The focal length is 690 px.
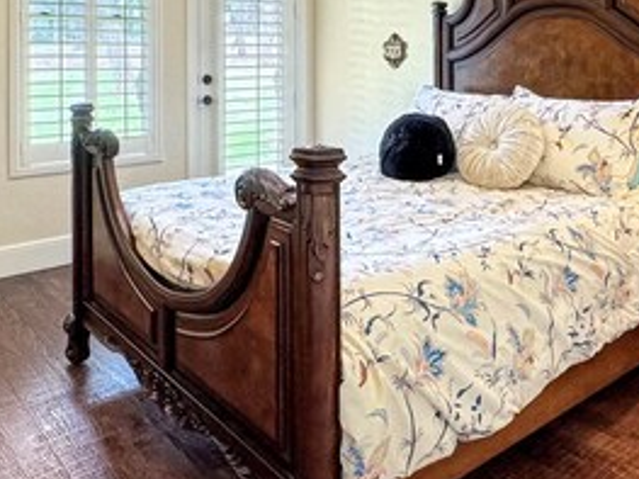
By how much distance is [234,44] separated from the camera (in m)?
4.51

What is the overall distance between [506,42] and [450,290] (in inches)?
86.1

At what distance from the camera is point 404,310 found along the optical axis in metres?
1.63

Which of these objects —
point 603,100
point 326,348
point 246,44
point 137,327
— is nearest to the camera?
point 326,348

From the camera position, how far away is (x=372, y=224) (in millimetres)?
2219

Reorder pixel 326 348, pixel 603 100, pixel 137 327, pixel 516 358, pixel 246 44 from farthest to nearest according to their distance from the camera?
pixel 246 44 > pixel 603 100 > pixel 137 327 > pixel 516 358 > pixel 326 348

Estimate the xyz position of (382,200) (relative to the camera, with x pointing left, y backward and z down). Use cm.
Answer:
(-24, -260, -16)

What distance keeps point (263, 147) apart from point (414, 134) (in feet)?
6.48

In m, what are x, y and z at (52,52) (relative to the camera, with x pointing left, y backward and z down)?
(1.51, -3.79, -1.07)

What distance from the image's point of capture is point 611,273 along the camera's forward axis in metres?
2.21

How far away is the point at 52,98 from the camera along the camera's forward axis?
3.86 metres

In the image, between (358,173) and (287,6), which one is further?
(287,6)

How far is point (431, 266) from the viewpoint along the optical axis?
1.76 meters

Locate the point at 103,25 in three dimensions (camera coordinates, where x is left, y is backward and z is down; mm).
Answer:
(1281, -3948, -1278)

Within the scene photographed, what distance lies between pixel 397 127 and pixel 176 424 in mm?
1536

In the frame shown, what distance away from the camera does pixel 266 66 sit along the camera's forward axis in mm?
4688

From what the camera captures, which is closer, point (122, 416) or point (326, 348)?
point (326, 348)

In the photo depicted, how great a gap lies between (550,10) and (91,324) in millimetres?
2547

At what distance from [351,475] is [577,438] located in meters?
1.11

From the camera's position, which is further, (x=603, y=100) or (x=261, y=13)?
(x=261, y=13)

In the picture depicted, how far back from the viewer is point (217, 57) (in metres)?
4.45

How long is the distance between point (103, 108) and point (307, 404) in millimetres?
3053

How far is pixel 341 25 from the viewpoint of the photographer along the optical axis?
463cm
